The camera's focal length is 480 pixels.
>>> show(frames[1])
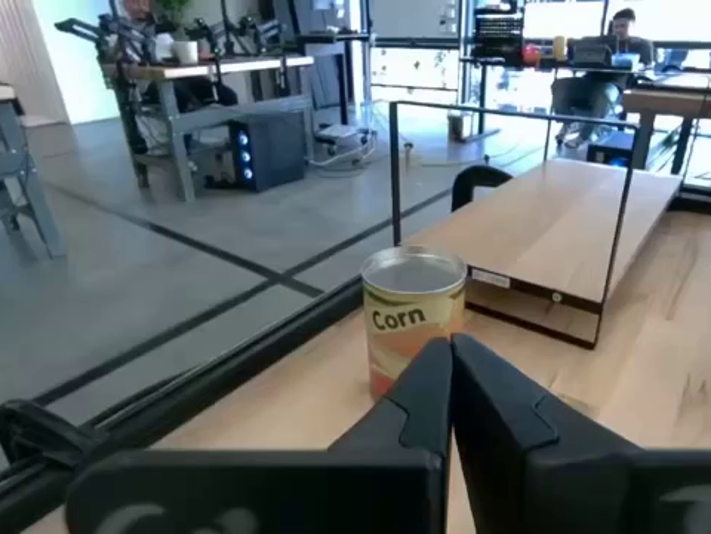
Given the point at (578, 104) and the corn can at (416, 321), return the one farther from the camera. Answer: The point at (578, 104).
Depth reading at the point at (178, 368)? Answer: 165 cm.
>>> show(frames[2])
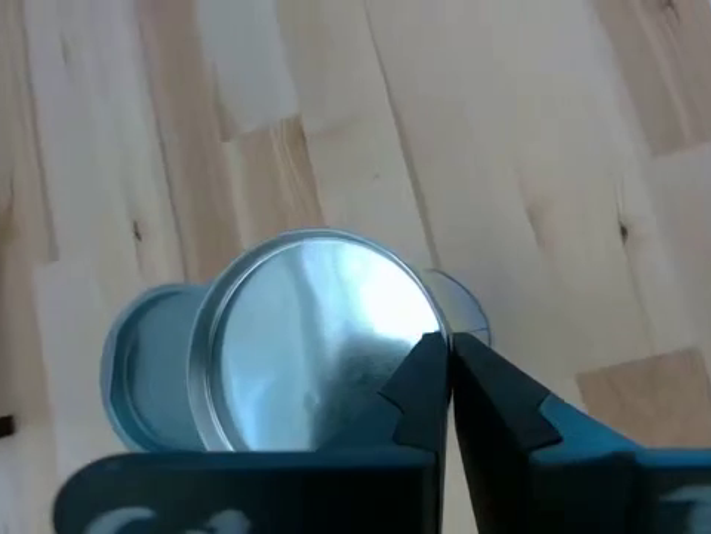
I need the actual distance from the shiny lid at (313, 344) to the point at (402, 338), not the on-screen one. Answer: 2 cm.
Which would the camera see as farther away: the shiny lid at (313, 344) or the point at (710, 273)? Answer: The point at (710, 273).
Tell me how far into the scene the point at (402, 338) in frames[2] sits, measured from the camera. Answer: 11 cm.
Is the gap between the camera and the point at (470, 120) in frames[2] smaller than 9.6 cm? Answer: No.
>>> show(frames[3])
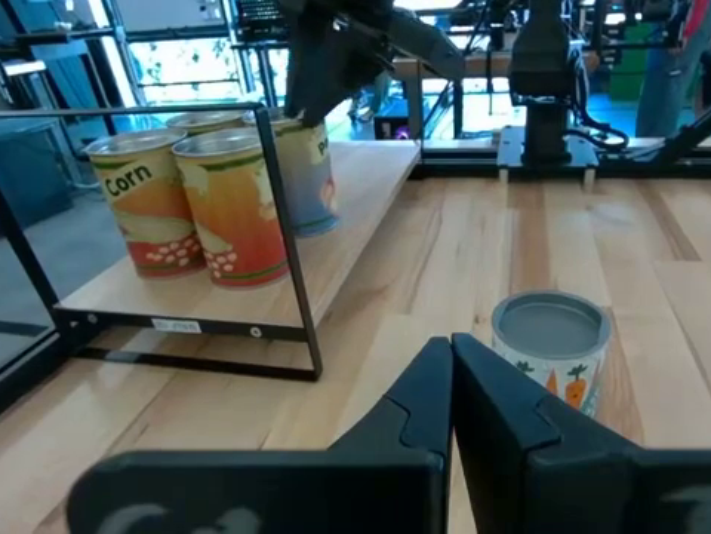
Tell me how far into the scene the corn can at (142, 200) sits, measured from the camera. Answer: 35 cm.
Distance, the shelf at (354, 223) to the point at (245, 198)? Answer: 14 cm.
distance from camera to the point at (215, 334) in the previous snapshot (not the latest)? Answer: 13 cm.
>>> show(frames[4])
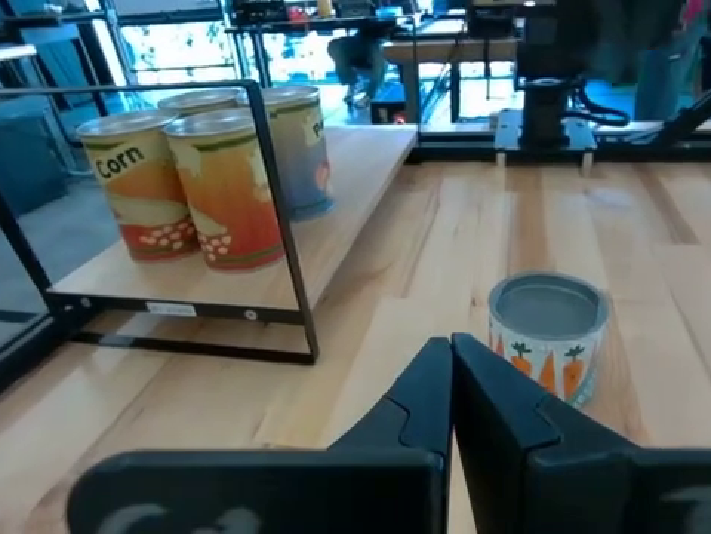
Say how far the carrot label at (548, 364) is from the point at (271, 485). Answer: 23 cm.
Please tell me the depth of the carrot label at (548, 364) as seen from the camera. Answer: 24 cm.
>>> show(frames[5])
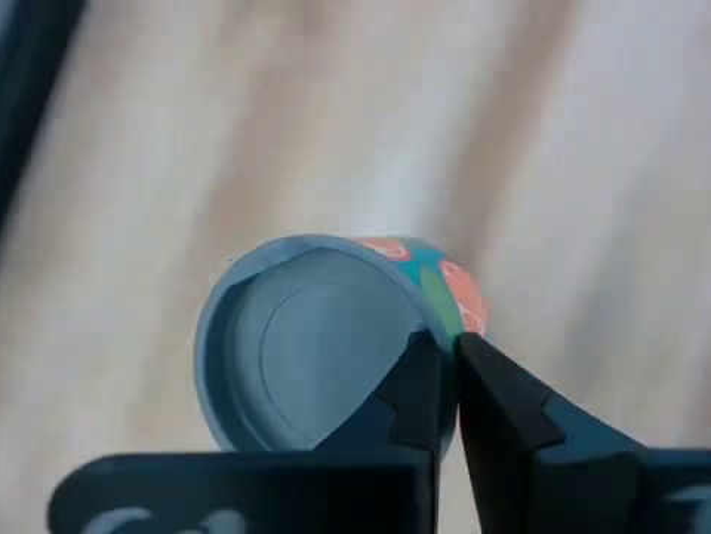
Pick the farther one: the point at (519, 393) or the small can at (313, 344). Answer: The small can at (313, 344).
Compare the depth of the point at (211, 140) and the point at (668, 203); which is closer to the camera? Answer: The point at (668, 203).
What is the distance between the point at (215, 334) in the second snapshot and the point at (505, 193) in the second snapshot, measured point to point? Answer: 13 cm.
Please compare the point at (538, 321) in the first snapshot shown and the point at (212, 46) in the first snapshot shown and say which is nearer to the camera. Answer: The point at (538, 321) in the first snapshot shown.
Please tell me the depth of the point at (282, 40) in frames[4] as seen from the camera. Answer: 351 cm.
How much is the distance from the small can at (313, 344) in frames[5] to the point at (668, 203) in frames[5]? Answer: 15 cm.
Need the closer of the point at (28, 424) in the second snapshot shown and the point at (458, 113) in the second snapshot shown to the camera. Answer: The point at (458, 113) in the second snapshot shown.
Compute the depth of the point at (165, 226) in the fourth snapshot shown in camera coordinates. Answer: 37 cm.
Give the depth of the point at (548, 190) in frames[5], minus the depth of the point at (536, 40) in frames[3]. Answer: -34 cm.
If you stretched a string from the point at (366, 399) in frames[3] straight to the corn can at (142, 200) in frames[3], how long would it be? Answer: 21 cm.
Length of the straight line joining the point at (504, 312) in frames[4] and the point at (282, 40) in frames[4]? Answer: 369 cm.
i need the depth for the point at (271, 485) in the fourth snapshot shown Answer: 4 cm.
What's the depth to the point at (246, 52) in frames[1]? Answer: 346 cm.
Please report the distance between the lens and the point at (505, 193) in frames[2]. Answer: 19 cm.
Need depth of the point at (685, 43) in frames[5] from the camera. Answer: 18 cm.
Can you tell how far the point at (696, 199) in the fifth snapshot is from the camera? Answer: 18 cm.
